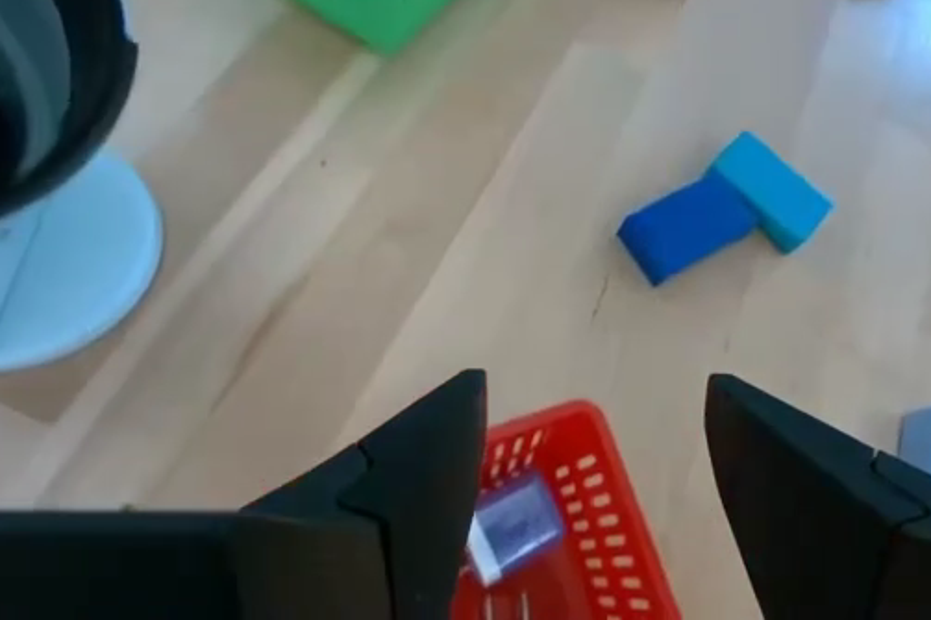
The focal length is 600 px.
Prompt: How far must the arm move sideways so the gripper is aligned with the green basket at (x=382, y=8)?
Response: 8.3 cm to the left

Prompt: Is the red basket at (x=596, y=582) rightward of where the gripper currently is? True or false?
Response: true

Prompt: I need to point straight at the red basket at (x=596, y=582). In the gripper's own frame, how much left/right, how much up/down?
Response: 1.1 cm to the right / 12.0 cm down

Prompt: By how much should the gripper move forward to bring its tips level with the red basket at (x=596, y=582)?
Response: approx. 7.4 cm

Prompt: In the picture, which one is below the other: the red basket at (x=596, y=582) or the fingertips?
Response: the red basket at (x=596, y=582)

